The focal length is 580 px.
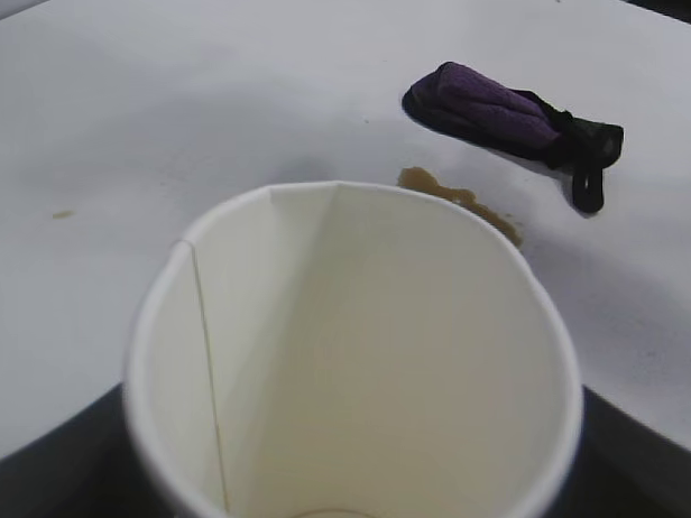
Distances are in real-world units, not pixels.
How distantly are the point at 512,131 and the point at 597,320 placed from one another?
0.131 m

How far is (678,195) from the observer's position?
372 millimetres

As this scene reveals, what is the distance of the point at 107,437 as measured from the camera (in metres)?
0.082

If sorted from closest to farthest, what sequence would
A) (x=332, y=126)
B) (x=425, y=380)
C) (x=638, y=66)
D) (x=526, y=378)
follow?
(x=526, y=378), (x=425, y=380), (x=332, y=126), (x=638, y=66)

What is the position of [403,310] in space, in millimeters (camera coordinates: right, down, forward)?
(14, 13, 144)

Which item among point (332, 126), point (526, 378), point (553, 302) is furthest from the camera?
point (332, 126)

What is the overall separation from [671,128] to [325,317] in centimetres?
38.5

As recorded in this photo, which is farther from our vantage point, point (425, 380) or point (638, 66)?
point (638, 66)

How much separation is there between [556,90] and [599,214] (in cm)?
13.7

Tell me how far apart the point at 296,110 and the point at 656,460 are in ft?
1.049

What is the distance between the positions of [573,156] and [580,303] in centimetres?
10.7

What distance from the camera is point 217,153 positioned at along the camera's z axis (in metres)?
0.325

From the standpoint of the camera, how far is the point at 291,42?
418 mm

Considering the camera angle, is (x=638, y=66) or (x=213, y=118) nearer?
(x=213, y=118)

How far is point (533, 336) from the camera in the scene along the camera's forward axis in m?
0.109

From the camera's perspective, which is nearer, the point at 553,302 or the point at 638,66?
the point at 553,302

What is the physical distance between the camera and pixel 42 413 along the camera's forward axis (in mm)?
220

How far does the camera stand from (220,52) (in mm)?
393

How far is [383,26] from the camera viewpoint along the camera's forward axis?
46.0 centimetres

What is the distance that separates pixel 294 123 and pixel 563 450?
0.979ft

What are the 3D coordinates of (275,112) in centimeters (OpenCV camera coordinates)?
(-4.3, -9.1, 35.8)

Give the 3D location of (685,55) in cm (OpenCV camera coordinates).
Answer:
(30.3, -18.1, 51.2)

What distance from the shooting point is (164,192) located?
0.298 m
